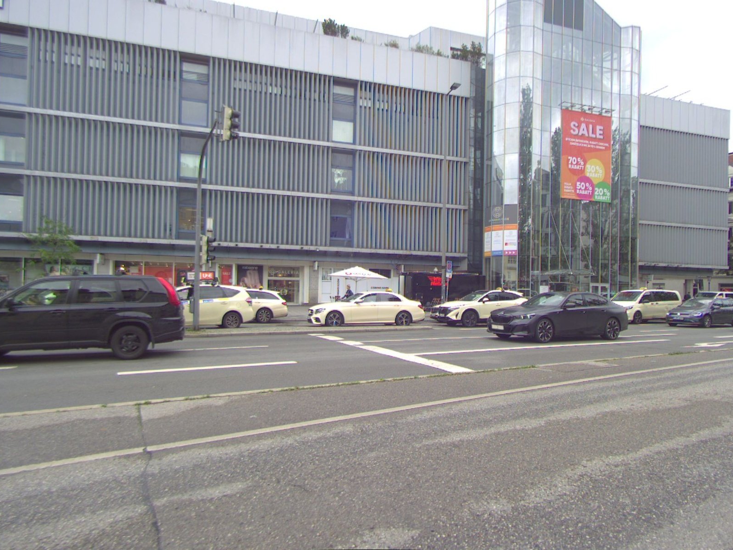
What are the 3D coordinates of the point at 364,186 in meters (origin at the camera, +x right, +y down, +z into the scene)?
(-0.12, -6.97, 37.07)

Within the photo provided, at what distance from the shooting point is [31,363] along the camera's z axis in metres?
8.26

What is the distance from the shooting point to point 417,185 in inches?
1518

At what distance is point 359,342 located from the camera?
38.8 feet

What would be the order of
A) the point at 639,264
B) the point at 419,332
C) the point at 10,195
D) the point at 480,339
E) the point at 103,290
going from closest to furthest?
1. the point at 103,290
2. the point at 480,339
3. the point at 419,332
4. the point at 10,195
5. the point at 639,264

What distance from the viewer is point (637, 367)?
24.7ft

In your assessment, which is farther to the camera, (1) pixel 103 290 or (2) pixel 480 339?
(2) pixel 480 339

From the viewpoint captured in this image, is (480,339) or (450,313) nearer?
(480,339)

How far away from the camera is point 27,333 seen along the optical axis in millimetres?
8532

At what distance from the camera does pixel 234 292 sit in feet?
53.8

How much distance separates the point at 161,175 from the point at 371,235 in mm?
15976

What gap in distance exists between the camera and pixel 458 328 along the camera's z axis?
53.5ft

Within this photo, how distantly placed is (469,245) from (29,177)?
32.8m

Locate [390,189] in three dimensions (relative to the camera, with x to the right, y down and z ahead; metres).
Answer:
(1.94, -6.78, 37.05)

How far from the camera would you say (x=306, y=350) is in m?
10.0

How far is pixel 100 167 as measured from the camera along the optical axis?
3128 centimetres

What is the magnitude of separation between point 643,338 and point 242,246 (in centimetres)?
2767

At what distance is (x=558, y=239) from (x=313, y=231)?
1926cm

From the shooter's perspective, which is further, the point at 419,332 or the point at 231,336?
the point at 419,332

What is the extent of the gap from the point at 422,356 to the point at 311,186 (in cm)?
2840

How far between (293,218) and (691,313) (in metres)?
25.8

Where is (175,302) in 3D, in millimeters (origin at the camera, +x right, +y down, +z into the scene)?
(-4036, 556, 9617)

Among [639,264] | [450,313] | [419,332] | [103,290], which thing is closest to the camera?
[103,290]
